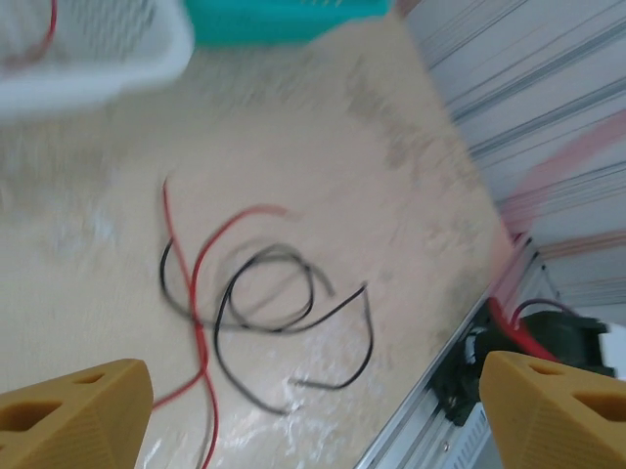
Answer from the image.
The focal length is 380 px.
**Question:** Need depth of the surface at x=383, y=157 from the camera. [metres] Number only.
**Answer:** 0.513

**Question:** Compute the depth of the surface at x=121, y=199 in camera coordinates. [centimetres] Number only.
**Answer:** 30.2

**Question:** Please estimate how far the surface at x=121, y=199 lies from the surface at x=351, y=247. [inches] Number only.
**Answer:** 9.6

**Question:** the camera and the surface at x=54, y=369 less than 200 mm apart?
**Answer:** no

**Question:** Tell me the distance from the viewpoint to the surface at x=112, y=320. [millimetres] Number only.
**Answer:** 277

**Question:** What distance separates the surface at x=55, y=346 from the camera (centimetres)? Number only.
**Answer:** 25.3

